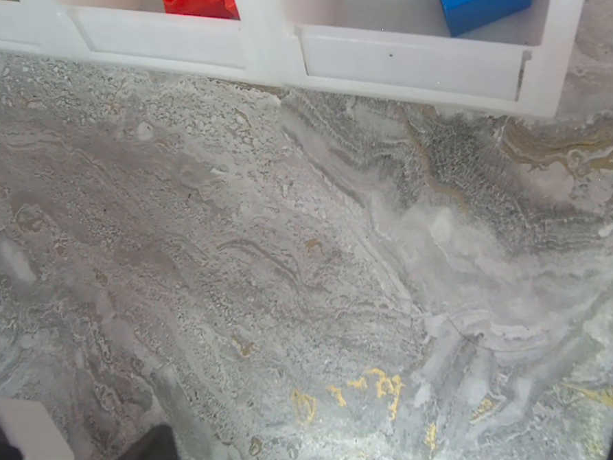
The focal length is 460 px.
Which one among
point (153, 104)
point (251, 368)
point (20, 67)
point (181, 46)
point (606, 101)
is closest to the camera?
point (606, 101)

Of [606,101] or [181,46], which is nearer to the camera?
[606,101]

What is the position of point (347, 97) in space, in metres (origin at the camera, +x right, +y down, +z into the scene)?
(0.022, -0.063, 0.231)

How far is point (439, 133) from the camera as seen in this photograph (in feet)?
0.693

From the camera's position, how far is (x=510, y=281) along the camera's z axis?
0.200m

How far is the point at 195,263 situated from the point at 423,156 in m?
0.136

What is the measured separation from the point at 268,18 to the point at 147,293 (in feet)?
0.536

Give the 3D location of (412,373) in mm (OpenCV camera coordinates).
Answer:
(52, 63, 220)

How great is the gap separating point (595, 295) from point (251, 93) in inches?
7.61

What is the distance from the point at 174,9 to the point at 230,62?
5.2 cm

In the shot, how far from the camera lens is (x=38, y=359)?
0.315 metres

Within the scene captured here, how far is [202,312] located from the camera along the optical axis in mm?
267

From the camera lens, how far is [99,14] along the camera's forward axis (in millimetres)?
234

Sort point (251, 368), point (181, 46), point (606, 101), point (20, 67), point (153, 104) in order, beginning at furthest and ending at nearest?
point (20, 67)
point (153, 104)
point (251, 368)
point (181, 46)
point (606, 101)

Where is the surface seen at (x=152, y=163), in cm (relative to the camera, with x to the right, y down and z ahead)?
(-8.4, -3.7, 28.0)

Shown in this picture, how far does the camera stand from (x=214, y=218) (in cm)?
26.3

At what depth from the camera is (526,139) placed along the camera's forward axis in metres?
0.195

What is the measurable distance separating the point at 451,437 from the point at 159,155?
207 millimetres

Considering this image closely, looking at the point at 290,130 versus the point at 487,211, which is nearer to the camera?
the point at 487,211

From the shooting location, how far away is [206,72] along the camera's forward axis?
0.227 metres

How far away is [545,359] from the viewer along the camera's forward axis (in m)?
0.194

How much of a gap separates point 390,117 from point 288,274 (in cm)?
9.1

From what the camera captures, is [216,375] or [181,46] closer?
[181,46]
